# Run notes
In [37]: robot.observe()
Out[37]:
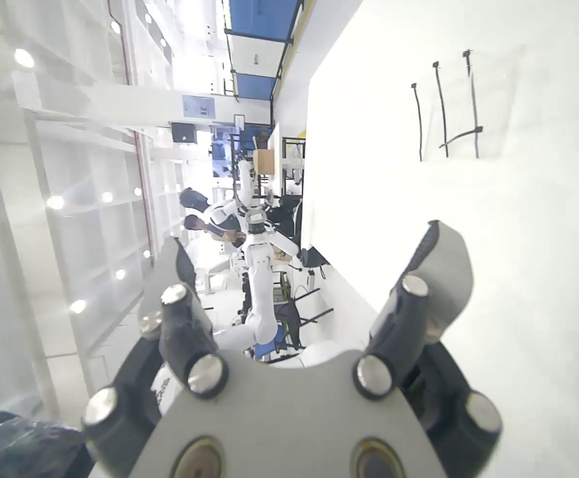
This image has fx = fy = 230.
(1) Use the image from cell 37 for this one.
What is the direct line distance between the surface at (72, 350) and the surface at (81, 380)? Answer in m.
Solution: Straight line: 0.54 m.
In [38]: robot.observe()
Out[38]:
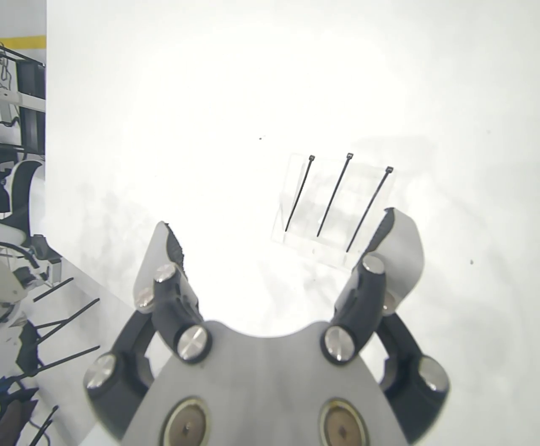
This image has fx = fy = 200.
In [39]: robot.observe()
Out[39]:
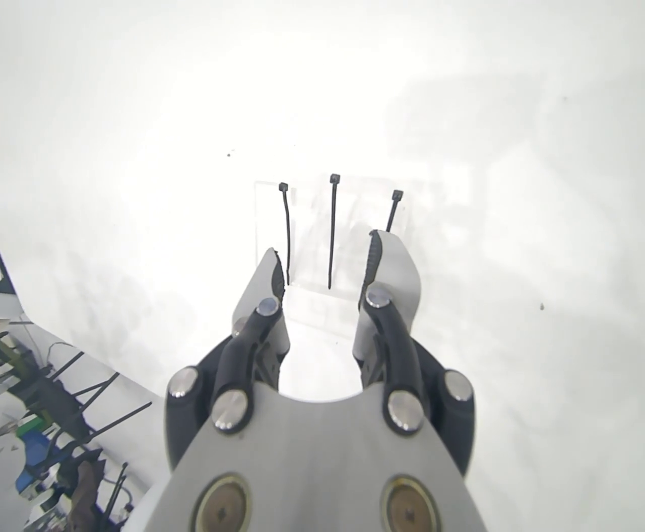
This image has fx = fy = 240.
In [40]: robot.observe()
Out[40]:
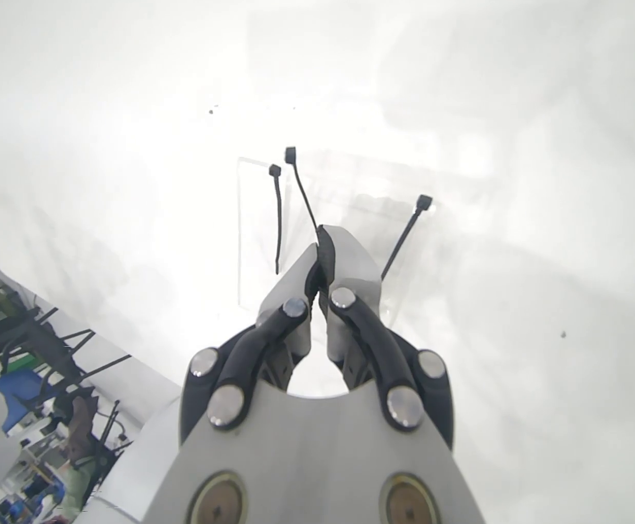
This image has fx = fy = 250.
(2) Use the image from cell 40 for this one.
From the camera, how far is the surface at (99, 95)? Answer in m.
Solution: Roughly 0.18 m from the viewpoint.
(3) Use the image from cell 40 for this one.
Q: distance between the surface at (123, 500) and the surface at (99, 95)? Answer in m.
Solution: About 0.60 m apart.
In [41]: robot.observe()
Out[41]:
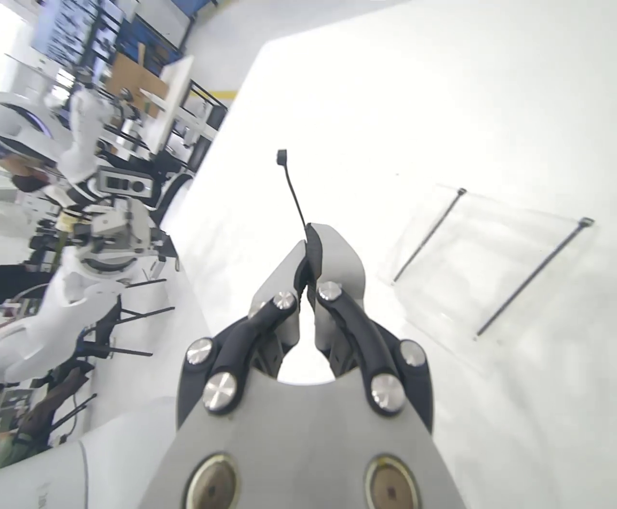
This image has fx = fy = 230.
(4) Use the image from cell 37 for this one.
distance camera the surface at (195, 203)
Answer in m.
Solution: Depth: 2.00 m.
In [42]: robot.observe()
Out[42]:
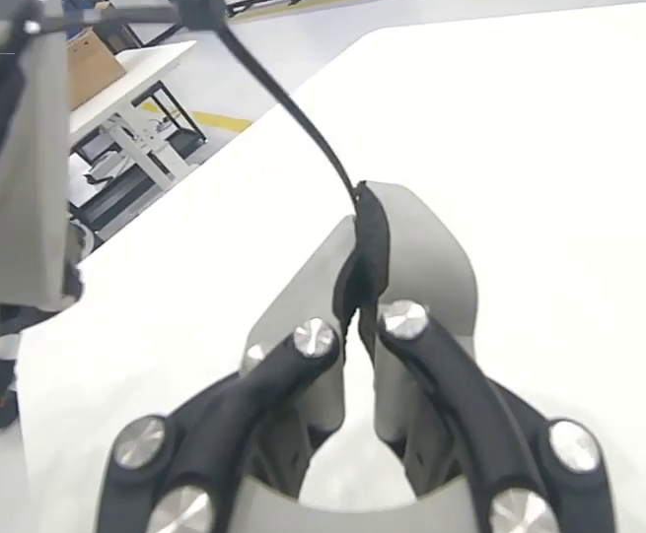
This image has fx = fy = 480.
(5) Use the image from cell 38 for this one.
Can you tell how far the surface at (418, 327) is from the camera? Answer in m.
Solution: Maybe 0.19 m.
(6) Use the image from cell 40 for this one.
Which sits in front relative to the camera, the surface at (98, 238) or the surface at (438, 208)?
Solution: It looks like the surface at (438, 208) is nearer.
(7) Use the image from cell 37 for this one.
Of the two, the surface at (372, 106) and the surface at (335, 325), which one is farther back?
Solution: The surface at (335, 325) is the farther one.
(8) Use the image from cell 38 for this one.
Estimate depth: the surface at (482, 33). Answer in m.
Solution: I'd say 0.15 m.
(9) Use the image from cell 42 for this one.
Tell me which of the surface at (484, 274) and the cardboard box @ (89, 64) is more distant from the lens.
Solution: Probably the cardboard box @ (89, 64).
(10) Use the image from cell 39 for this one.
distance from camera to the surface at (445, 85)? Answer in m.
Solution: Estimated at 0.12 m.
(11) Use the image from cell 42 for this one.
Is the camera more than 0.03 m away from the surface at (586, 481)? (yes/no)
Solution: yes
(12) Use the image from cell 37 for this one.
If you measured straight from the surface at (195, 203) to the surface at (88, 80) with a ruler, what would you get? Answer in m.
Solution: I get 4.49 m.
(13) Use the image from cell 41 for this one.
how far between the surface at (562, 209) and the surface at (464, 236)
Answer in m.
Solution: About 0.06 m.
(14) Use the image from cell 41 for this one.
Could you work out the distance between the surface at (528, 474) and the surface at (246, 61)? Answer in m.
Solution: It comes to 2.96 m.
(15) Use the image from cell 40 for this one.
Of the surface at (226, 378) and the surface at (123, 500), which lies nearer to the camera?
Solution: The surface at (226, 378).
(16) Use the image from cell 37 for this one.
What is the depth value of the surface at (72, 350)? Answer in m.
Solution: The surface at (72, 350) sits about 3.69 m away.
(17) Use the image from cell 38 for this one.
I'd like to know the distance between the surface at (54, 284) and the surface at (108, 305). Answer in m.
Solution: Roughly 0.84 m in a straight line.
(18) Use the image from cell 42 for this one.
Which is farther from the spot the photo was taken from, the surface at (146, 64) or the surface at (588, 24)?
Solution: The surface at (146, 64) sits farther back.
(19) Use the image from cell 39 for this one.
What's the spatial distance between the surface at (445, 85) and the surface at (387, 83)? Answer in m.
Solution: Just about 0.03 m.
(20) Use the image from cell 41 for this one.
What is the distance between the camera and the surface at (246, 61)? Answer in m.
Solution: About 2.18 m.
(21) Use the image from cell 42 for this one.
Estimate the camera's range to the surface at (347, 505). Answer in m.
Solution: Depth: 0.21 m.
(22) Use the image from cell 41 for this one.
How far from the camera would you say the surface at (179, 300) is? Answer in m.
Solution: The depth is 1.97 m.
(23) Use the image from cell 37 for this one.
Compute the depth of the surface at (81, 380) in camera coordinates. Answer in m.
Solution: The depth is 3.79 m.
